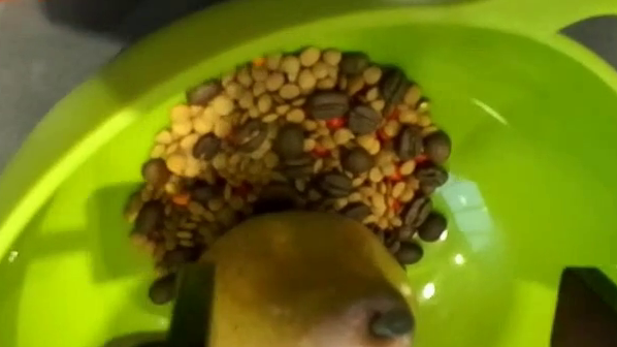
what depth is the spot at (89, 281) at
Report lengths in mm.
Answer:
226
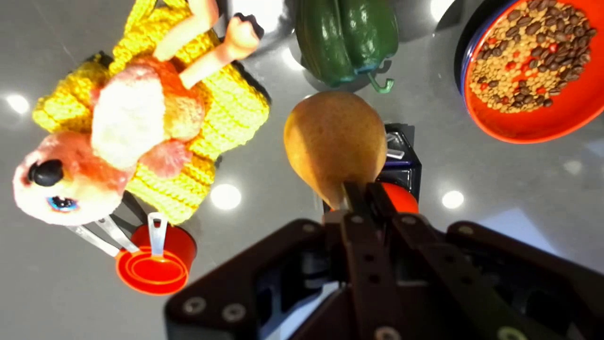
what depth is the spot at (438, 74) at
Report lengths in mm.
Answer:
349
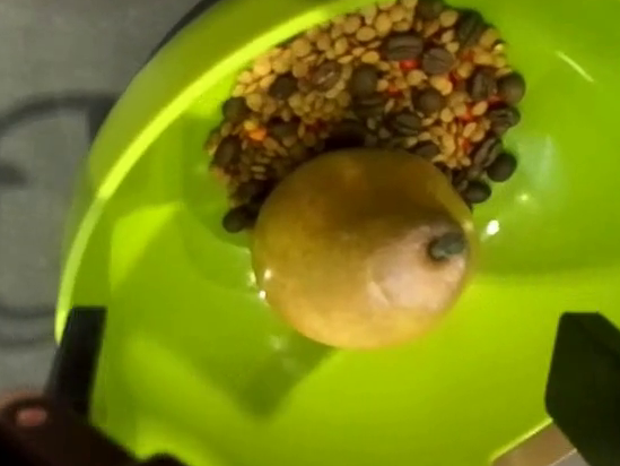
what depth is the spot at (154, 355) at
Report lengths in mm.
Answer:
276
